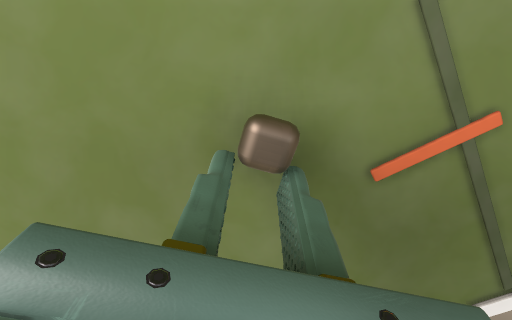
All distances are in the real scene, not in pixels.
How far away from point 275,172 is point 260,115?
0.095 feet

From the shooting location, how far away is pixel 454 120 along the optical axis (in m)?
0.17

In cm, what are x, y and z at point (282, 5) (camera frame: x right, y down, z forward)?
(1.4, -8.0, 14.3)

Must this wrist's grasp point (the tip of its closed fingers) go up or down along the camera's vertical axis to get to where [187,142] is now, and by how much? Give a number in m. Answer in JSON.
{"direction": "up", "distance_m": 0.019}

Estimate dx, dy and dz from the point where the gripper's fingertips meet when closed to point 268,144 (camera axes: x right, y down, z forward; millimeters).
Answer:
(5, -15, -25)

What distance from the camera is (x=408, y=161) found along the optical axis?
176mm

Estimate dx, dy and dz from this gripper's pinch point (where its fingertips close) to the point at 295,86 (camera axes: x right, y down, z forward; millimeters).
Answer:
(23, -50, 8)

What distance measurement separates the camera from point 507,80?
158 millimetres

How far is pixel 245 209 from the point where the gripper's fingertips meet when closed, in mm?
56

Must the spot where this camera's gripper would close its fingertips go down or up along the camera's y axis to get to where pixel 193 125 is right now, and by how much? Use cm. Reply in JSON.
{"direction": "up", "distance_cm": 2.9}

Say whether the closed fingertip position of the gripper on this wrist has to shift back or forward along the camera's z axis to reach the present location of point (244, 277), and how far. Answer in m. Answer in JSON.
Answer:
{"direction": "back", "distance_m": 0.092}

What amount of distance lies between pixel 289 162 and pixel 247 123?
0.03 metres

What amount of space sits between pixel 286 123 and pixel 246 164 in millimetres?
28

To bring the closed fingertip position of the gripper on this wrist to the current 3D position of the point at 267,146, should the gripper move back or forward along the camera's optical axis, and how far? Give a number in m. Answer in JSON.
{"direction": "back", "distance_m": 0.025}

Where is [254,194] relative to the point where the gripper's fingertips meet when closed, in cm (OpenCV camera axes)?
(-0.1, 1.7, 4.1)

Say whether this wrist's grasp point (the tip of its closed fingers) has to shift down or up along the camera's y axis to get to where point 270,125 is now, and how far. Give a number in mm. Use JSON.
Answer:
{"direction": "up", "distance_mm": 23}

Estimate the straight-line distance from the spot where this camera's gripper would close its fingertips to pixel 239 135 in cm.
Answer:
3.4

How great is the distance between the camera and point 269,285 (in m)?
0.06

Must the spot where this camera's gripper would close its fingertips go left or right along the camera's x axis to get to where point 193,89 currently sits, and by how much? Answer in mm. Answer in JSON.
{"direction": "left", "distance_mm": 37}

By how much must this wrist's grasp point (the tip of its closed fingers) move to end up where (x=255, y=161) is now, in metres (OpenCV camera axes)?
(-0.001, -0.007, -0.021)
